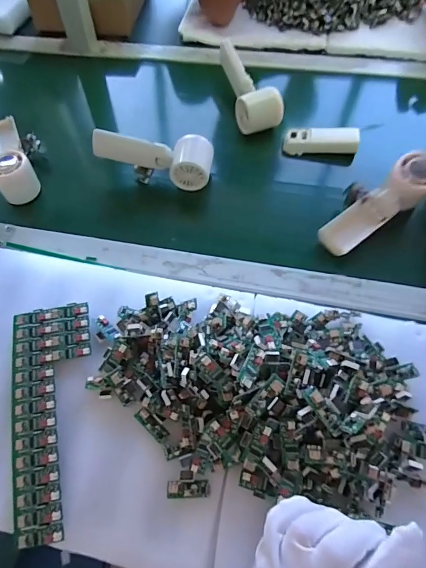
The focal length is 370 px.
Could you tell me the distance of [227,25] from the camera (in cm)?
71.0

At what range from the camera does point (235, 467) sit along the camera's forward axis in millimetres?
338

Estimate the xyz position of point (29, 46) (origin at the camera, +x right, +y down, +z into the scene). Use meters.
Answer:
(-0.383, -0.491, 0.738)

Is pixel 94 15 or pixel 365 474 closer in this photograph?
pixel 365 474

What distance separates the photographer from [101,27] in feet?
2.276

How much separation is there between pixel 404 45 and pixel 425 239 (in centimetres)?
38.1

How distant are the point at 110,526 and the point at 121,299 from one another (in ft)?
0.716

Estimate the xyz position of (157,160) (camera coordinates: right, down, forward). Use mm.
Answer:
(-81, -174, 519)

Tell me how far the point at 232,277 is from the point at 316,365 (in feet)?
0.563

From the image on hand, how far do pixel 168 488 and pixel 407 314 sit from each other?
0.329m

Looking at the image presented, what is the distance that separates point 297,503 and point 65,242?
0.409 m

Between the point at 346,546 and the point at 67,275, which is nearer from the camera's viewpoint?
the point at 346,546

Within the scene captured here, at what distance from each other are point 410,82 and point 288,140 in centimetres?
37.3

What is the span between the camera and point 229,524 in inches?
12.57

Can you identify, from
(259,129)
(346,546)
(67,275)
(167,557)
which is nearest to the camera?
(346,546)

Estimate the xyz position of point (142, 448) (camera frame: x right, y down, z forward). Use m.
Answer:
(-0.069, 0.158, 0.343)

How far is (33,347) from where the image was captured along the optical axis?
37.0 cm

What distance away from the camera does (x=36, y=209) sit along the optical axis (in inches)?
22.01

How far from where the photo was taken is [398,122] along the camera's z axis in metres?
0.812

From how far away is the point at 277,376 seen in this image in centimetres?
31.7

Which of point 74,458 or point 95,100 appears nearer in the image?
point 74,458

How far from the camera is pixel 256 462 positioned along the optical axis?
30.7 centimetres

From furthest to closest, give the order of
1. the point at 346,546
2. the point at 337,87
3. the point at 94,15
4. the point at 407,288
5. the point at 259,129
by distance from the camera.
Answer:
the point at 337,87 → the point at 94,15 → the point at 259,129 → the point at 407,288 → the point at 346,546
